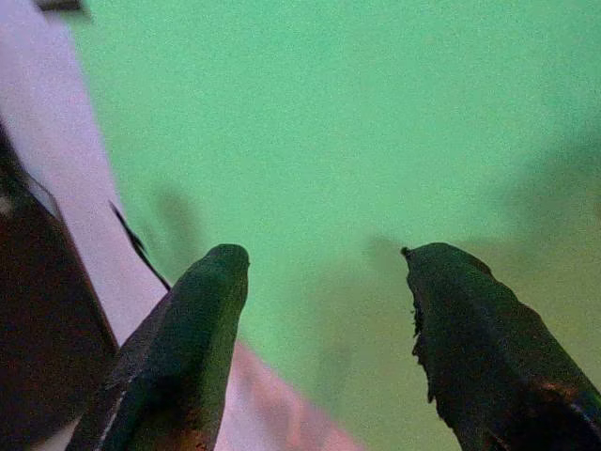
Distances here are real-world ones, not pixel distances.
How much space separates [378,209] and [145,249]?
0.267m

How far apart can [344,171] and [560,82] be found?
71 mm

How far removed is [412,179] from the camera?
0.120m

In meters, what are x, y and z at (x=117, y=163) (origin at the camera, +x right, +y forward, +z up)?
(-0.148, 0.306, 0.047)

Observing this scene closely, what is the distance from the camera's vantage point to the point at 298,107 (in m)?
0.146

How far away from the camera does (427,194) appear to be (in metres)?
0.118

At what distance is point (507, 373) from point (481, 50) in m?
0.075

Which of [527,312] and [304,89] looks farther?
[304,89]

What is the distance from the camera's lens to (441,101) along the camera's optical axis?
10.5 cm

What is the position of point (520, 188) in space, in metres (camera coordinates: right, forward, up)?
(0.057, 0.098, 0.008)

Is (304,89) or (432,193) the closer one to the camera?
(432,193)

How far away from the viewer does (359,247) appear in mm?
148

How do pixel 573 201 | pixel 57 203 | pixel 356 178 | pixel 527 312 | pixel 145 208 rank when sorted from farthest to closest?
pixel 57 203 > pixel 145 208 > pixel 356 178 > pixel 573 201 > pixel 527 312

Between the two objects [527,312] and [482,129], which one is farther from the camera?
[482,129]

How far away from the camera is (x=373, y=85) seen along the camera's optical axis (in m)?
0.119

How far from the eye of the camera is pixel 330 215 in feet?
0.506

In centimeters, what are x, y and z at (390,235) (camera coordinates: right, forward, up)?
(3.2, 13.5, -0.5)

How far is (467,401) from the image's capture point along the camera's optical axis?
0.070 m

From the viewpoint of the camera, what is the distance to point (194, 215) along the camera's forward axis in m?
0.247

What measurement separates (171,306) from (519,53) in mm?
94

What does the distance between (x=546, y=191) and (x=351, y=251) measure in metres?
0.073

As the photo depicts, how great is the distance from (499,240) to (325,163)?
6.7 cm

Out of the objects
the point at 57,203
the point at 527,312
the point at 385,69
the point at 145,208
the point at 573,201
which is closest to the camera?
the point at 527,312
